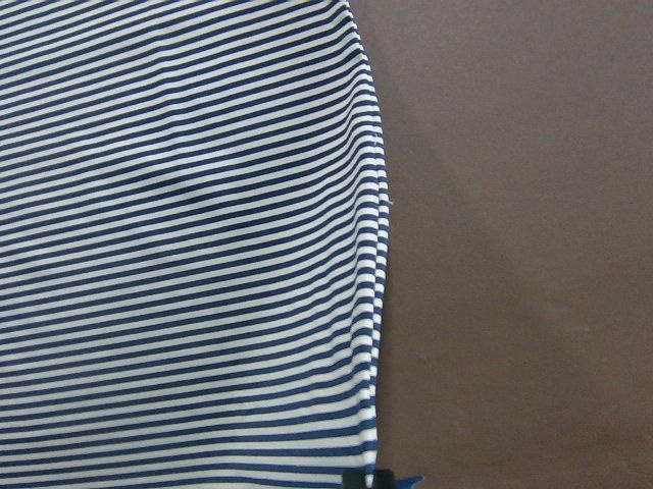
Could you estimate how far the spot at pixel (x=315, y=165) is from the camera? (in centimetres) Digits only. 24.3
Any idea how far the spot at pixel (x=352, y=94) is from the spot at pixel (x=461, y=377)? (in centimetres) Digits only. 14.9
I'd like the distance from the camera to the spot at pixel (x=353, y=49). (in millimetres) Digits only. 240
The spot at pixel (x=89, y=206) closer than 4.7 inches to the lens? no
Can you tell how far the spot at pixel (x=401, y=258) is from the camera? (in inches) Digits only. 9.2
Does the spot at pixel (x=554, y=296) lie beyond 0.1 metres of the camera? yes
